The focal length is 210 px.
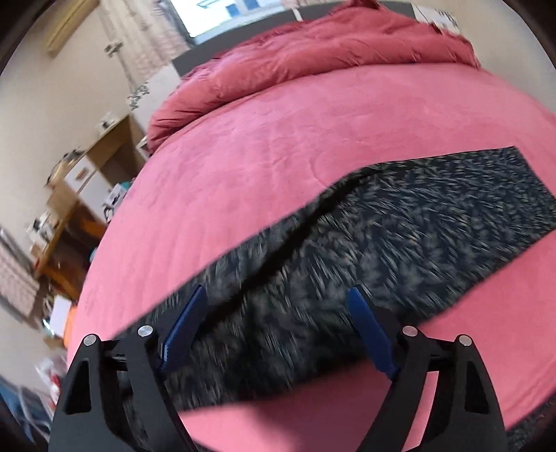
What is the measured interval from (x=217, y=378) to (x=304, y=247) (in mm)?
142

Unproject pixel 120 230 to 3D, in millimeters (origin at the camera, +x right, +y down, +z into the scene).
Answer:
(-379, -6, 419)

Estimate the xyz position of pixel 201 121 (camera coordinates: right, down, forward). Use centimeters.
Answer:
(-28.5, -41.8, 69.3)

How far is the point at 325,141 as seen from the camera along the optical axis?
0.320 meters

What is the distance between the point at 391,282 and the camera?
0.147 m

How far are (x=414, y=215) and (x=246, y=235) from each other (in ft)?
0.600

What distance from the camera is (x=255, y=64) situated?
2.107ft

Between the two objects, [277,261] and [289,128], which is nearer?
[277,261]

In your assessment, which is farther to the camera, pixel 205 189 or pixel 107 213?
pixel 107 213

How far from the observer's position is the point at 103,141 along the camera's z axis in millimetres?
1229

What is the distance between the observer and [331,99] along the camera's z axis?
429 mm

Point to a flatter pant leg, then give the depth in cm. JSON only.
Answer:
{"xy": [417, 215], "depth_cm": 17.4}

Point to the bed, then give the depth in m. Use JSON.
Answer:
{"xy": [278, 121], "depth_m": 0.430}

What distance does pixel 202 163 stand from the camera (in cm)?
42.7

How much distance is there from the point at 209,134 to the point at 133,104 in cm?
148.2

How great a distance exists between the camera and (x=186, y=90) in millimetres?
704

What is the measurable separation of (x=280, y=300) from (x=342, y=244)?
7.3 centimetres

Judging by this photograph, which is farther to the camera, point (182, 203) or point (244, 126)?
point (244, 126)

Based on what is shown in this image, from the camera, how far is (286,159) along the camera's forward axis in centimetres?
32.1
